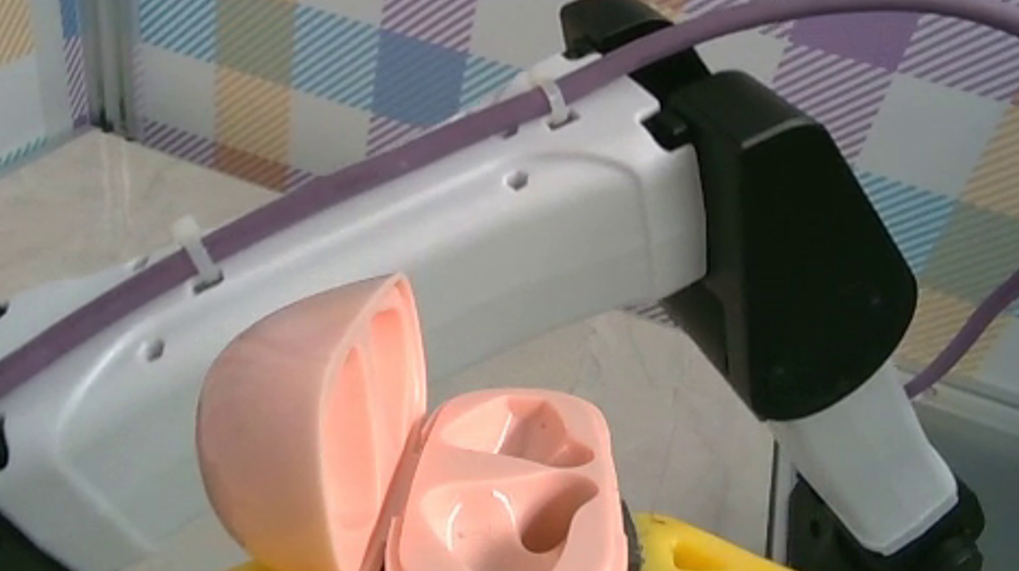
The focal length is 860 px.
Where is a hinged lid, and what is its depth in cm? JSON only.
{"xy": [313, 402], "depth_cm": 6.5}
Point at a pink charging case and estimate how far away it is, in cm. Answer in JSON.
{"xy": [483, 504], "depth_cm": 7.7}
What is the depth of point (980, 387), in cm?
76.3
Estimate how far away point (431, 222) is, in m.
0.202
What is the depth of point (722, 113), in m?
0.198
